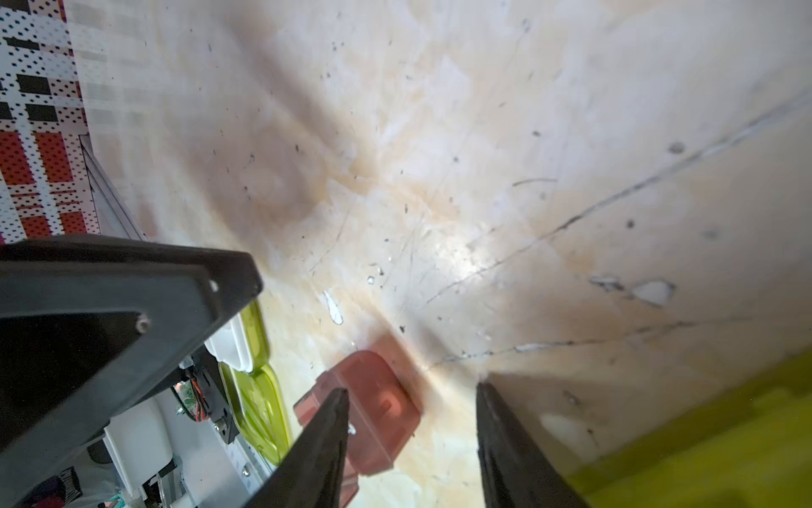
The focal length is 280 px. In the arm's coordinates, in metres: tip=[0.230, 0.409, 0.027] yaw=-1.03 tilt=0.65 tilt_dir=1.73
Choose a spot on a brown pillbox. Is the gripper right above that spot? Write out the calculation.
Brown pillbox: at (373, 396)
Spot straight below the gripper: (436, 382)
Gap right in the image: about -0.019 m
Gap up in the image: about -0.006 m
Image right, in the arm's axes = (cos(yaw), sin(yaw)) = (cos(-1.03), sin(-1.03)) = (0.515, -0.857)
Image up, in the arm's axes = (-sin(yaw), cos(yaw)) = (0.857, 0.515)
Move = gap right * image right + gap up * image up = -0.019 * (0.515, -0.857) + (-0.006) * (0.857, 0.515) = (-0.015, 0.013) m
Target = tip + move = (0.230, 0.409) + (-0.015, 0.013) = (0.215, 0.422) m
Distance to move = sqrt((-0.015)^2 + 0.013^2) = 0.01985 m
Lined up (within 0.02 m)? 0.01985 < 0.02, so yes
